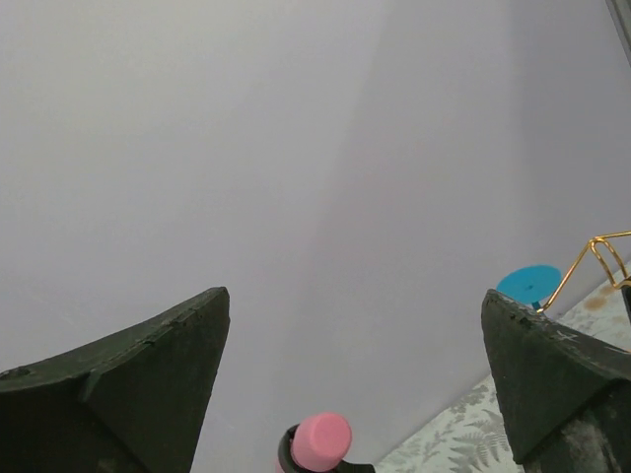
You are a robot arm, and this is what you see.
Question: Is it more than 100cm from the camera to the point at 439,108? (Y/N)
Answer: N

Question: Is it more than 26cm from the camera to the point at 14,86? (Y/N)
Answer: Y

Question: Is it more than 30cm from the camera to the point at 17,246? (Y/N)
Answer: Y

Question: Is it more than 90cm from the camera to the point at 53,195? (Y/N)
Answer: N

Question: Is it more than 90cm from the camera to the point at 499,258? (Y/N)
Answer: N

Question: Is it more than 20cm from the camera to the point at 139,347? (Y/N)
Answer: N

